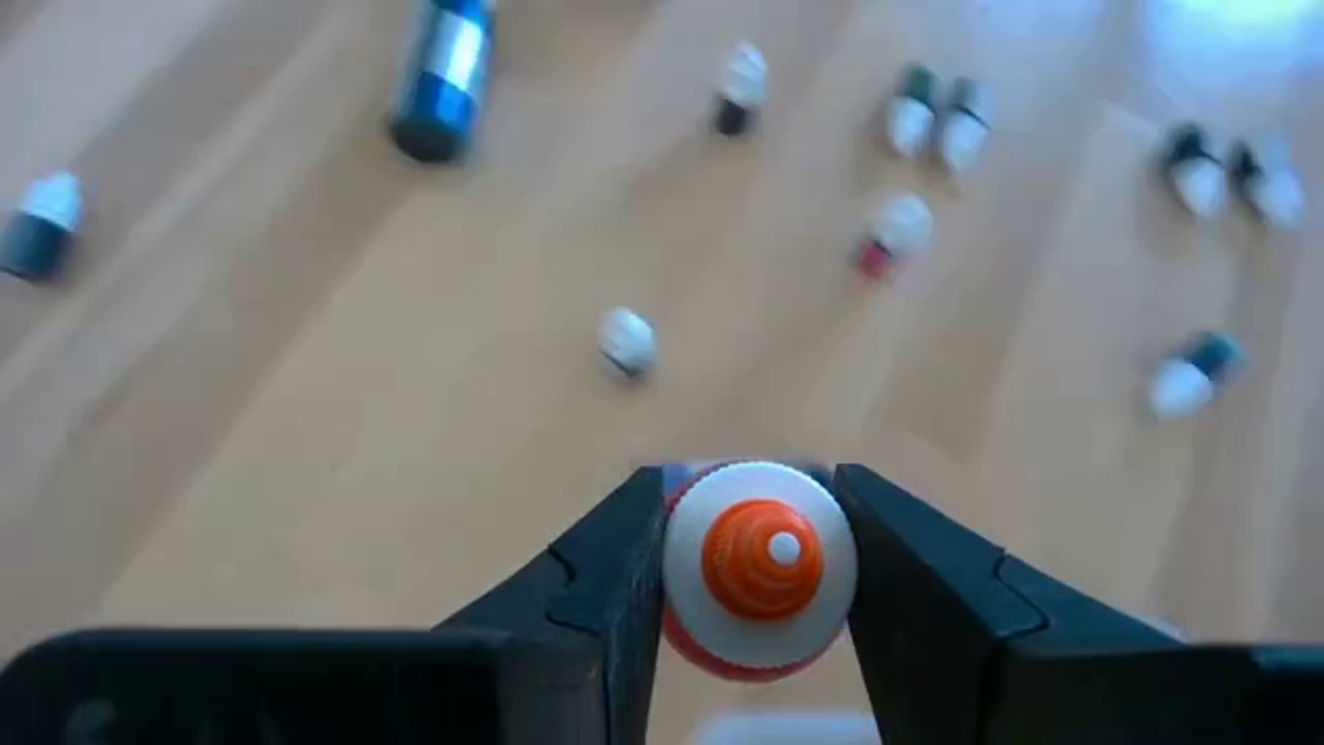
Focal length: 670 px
Facing the camera, which way do I nudge the dark bottle at (443, 75) so it gets nearer the orange cap at (760, 545), my left or right? left
Suppose the orange cap at (760, 545) is pushed on its left side, camera view. Does it slide toward the dark bottle at (443, 75)? no
Which statement about distance from the camera is true: the dark bottle at (443, 75) is nearer or the orange cap at (760, 545) is nearer? the orange cap is nearer
If they were exactly equal in size, which would fill more of the frame: the dark bottle at (443, 75) or the orange cap at (760, 545)? the orange cap
